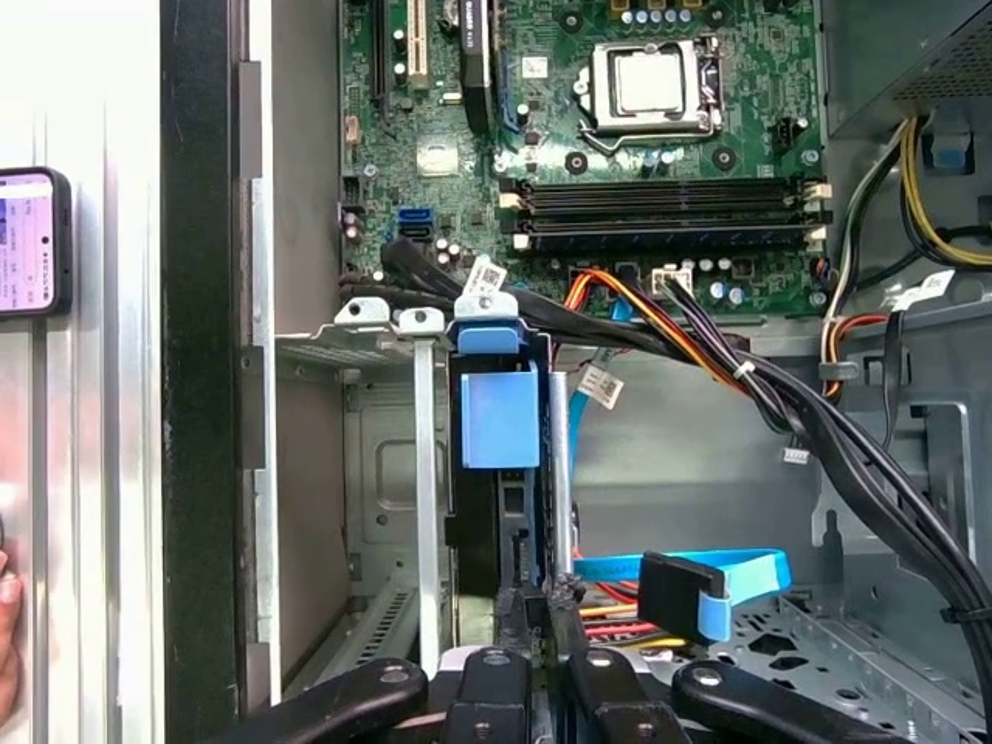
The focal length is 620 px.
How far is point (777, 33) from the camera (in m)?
0.312
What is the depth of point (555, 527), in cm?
17.6
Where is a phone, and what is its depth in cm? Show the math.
Location: (31, 241)
Opposite edges: (36, 166), (36, 315)
Span in the image = 315 − 166 = 149 px
Actual span ≈ 7.9 cm
Distance from the camera = focal length × actual span ÷ span in the image = 620 × 7.9 ÷ 149 = 32.9 cm
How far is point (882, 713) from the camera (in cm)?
20.6
